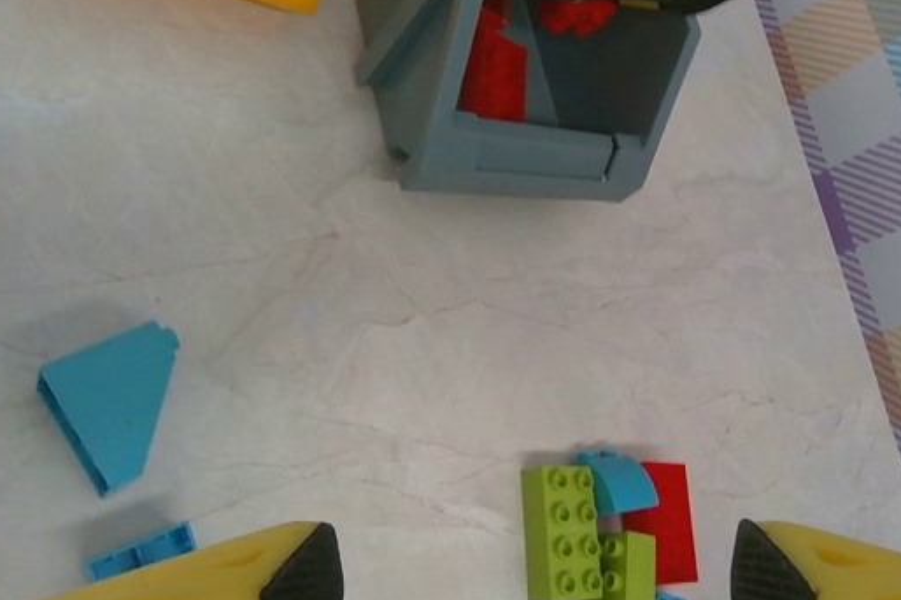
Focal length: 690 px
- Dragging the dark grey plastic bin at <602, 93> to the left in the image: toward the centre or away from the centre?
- toward the centre
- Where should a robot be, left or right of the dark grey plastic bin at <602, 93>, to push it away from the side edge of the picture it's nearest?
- right
